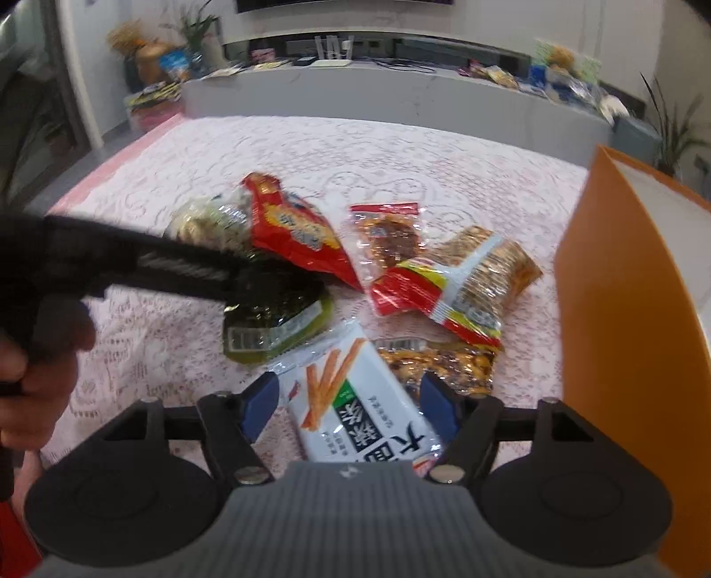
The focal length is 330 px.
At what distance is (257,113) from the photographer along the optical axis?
1.639 m

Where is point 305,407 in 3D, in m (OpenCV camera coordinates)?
(-0.023, 0.055, 0.166)

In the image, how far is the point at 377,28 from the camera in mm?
1324

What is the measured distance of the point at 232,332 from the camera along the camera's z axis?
193 millimetres

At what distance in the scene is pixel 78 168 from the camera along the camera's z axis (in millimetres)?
1659

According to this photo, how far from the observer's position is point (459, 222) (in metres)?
0.293

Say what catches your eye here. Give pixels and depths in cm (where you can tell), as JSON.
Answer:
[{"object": "white stick-snack packet", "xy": [356, 400], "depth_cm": 15.7}, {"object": "seaweed packet", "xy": [276, 327], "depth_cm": 20.5}, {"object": "orange box", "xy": [631, 311], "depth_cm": 11.8}, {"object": "lace tablecloth", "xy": [356, 147]}]

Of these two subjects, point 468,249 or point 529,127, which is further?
point 529,127

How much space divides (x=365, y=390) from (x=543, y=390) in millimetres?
117

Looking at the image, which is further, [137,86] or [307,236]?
[137,86]

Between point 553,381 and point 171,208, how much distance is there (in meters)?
0.402

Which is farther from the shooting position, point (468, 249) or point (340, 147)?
point (340, 147)

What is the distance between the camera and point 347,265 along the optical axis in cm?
24.1

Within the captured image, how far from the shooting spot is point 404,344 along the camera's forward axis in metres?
0.187

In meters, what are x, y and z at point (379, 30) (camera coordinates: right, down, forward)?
(0.156, -1.427, 1.333)

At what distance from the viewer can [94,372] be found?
7.72 inches

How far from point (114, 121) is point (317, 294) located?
2878 mm

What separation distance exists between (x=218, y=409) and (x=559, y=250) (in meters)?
0.277
